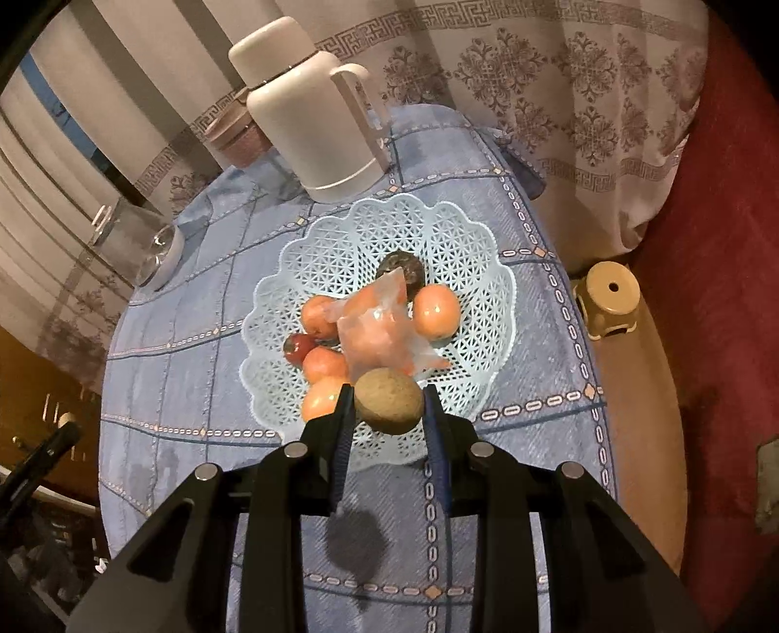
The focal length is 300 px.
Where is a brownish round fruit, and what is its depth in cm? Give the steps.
Position in the image: (388, 400)
Endpoints: (387, 367), (391, 435)
Span in the image = √((391 - 387)² + (435 - 367)²) = 68 px
Real span ≈ 2.7 cm
Distance = focal length · real span / span in the image = 300 · 2.7 / 68 = 11.9 cm
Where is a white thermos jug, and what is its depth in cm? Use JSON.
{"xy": [312, 127], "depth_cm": 27.0}
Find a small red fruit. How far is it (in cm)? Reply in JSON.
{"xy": [298, 348], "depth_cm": 23.3}
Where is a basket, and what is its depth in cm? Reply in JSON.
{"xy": [463, 244], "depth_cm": 22.1}
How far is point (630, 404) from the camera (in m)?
0.65
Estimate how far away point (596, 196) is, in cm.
54.3
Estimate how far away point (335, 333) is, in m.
0.24
